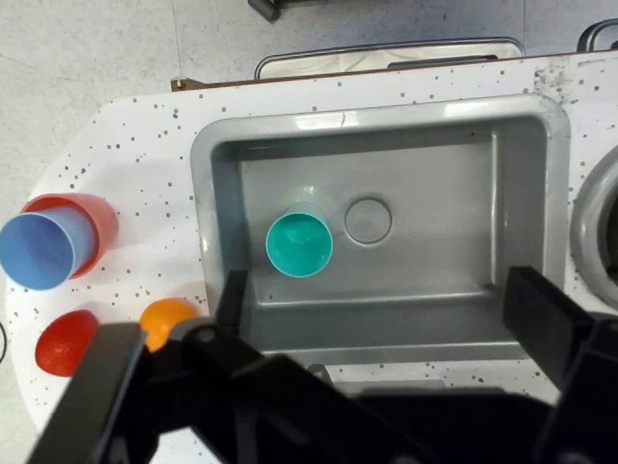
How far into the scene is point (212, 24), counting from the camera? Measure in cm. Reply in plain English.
It's 83.2 cm away.

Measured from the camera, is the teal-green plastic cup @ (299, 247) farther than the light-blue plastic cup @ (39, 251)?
yes

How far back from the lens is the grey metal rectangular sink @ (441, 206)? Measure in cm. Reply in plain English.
It's 39.1 cm away.

